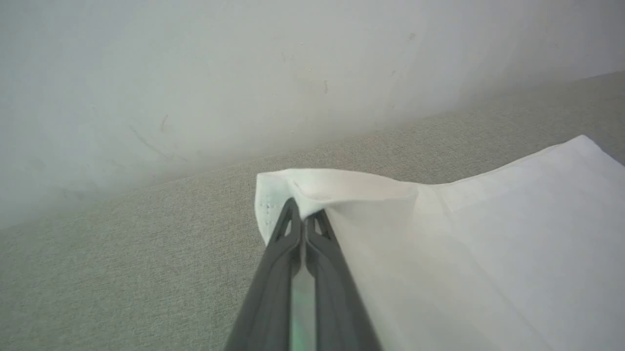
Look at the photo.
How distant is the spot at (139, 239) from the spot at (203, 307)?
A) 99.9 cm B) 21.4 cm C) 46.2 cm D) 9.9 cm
D
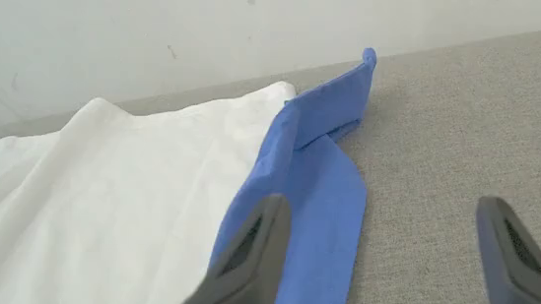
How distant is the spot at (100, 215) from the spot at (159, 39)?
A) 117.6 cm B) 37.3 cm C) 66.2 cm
B
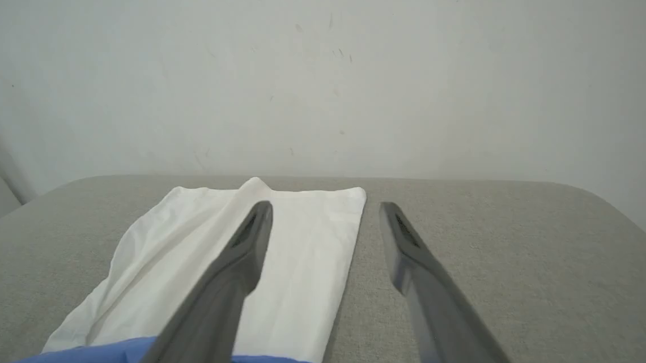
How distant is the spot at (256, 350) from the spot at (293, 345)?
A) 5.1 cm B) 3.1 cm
B
